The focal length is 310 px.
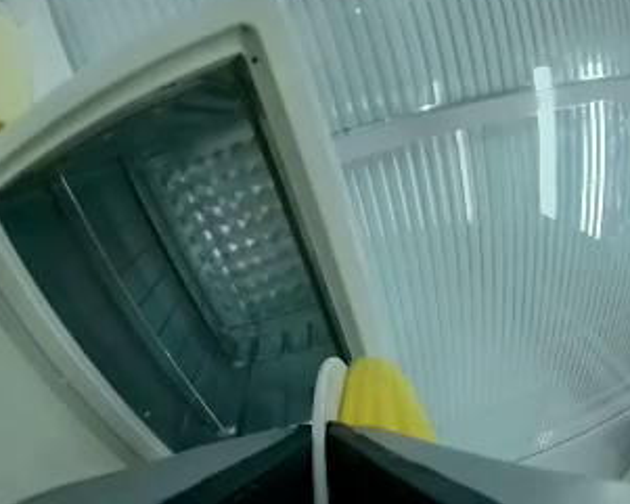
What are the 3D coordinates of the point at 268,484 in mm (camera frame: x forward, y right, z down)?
(69, -12, 60)

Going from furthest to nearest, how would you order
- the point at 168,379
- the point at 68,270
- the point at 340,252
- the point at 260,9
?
the point at 168,379 → the point at 68,270 → the point at 340,252 → the point at 260,9

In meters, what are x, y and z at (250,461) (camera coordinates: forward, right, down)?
(0.073, -0.017, 0.056)

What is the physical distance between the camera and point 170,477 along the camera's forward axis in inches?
2.42

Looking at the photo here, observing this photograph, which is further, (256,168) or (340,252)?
(256,168)

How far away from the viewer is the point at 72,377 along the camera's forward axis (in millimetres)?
228

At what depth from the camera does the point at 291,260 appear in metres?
0.448

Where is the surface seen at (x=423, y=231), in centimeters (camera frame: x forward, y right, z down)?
(49.0, 17.3, -3.4)

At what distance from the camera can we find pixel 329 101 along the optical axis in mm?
396

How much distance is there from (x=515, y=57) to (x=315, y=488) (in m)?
0.544

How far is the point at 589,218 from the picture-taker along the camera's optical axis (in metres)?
0.494

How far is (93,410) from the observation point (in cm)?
24.4

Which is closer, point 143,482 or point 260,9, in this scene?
point 143,482

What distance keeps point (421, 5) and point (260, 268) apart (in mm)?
425

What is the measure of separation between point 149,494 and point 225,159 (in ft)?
1.249

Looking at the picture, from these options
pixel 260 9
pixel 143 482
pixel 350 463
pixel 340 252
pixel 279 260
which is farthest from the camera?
pixel 279 260

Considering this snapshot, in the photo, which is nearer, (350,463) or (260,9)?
(350,463)

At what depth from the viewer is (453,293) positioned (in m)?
0.546

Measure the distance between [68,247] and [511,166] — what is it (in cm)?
59.1

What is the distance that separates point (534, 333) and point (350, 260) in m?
0.645

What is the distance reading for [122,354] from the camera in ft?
0.932

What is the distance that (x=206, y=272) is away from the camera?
1.481ft

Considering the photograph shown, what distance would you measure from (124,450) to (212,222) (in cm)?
30.1
